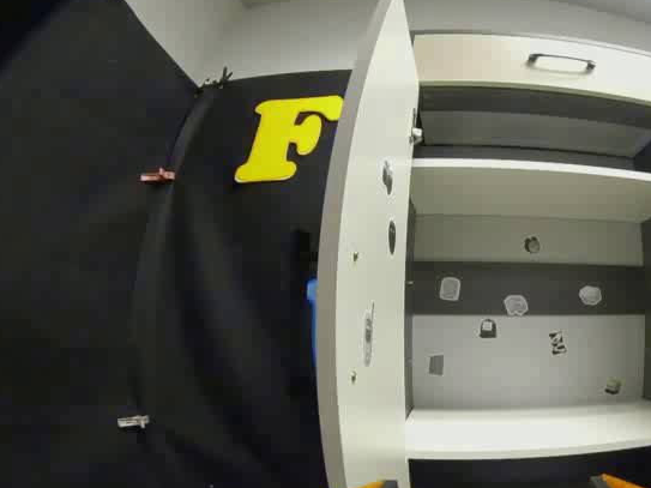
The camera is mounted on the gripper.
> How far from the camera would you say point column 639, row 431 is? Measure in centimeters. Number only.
35.0
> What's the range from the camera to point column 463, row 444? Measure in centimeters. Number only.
43.9
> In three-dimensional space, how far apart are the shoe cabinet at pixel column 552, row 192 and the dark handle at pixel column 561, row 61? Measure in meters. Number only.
0.279
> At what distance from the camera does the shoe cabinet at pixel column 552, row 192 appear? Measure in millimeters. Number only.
581
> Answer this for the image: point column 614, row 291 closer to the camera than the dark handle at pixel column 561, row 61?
No.
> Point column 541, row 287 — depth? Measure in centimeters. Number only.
67.0
